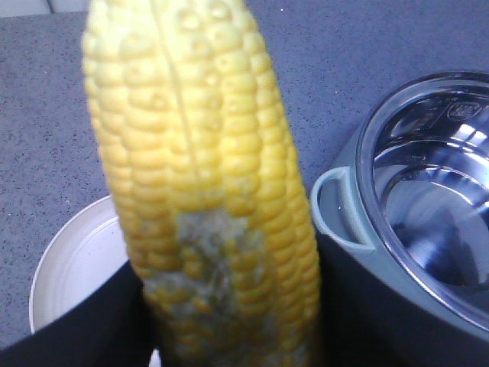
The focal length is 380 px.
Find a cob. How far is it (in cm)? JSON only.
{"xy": [197, 152], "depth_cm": 7.6}
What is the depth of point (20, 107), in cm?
46.8
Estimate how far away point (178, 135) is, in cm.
7.5
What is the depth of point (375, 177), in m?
0.40
